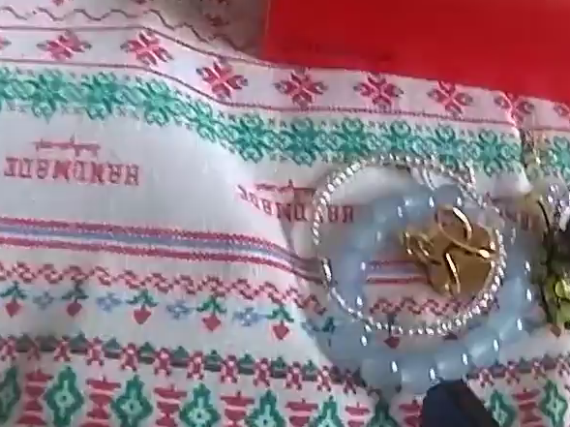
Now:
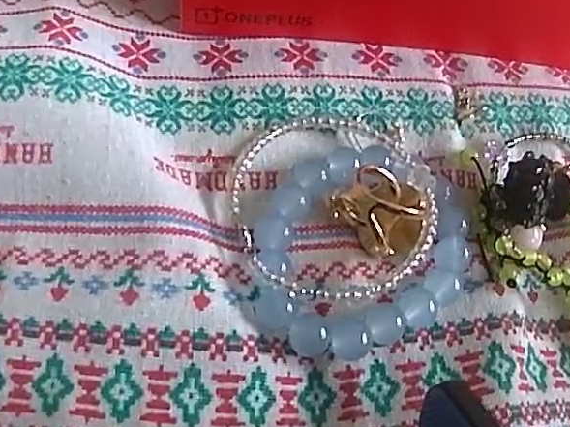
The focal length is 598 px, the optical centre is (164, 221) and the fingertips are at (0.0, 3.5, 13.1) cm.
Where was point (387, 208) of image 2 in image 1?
[460, 248]
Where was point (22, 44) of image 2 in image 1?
[109, 62]
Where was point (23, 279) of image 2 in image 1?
[106, 299]
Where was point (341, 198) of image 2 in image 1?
[416, 237]
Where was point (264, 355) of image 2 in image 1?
[336, 386]
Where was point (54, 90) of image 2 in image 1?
[142, 112]
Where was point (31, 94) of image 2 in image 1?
[119, 114]
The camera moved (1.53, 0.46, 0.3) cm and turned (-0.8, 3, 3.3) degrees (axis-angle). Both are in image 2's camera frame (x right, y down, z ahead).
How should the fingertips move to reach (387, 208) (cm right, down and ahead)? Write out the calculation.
In image 1: (460, 248)
Lens distortion: too large to triangulate
Estimated depth ~ 17.3 cm
Right of the camera ~ 6.8 cm
Down from the camera ~ -0.4 cm
From the fingertips = (right, down, depth) - fingertips = (6.8, -0.4, 17.3) - (0.0, 3.5, 13.1) = (6.8, -3.9, 4.2) cm
Between the fingers? no
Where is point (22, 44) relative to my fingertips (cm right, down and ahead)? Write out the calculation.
In image 1: (109, 62)
Lens distortion: too large to triangulate
Estimated depth ~ 18.7 cm
Right of the camera ~ -4.7 cm
Down from the camera ~ -5.9 cm
From the fingertips = (right, down, depth) - fingertips = (-4.7, -5.9, 18.7) - (0.0, 3.5, 13.1) = (-4.7, -9.4, 5.6) cm
Between the fingers? no
